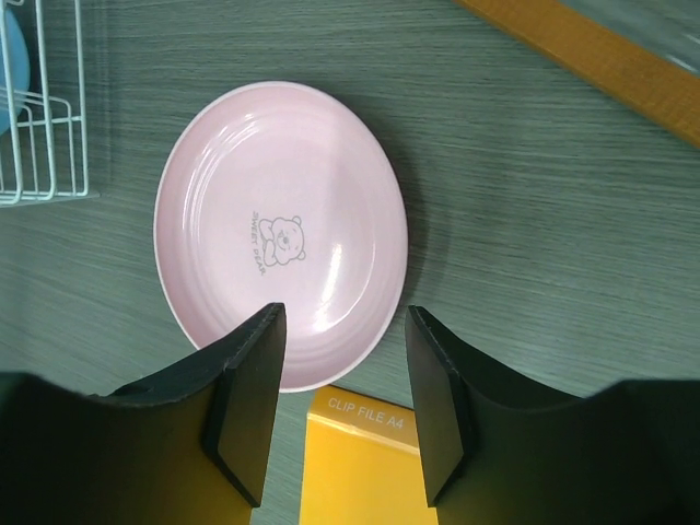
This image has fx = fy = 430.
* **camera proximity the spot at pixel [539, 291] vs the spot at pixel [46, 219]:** the spot at pixel [539, 291]
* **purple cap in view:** no
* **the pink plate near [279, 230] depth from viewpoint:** 294 millimeters
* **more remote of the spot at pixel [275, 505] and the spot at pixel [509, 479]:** the spot at pixel [275, 505]
